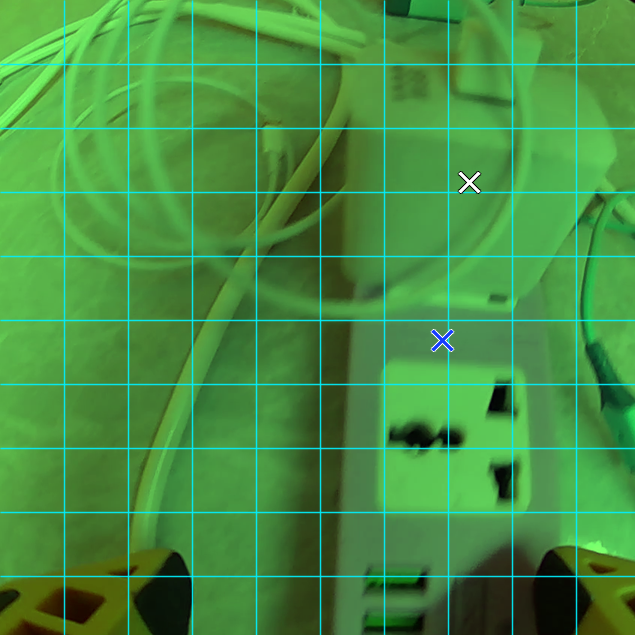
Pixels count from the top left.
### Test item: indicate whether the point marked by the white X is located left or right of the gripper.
right

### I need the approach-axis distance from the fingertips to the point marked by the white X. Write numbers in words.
three centimetres

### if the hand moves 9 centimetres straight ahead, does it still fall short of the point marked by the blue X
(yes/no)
no

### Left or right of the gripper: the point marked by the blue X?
right

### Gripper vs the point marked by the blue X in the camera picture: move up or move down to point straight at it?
up

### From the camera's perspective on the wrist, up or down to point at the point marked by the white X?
up

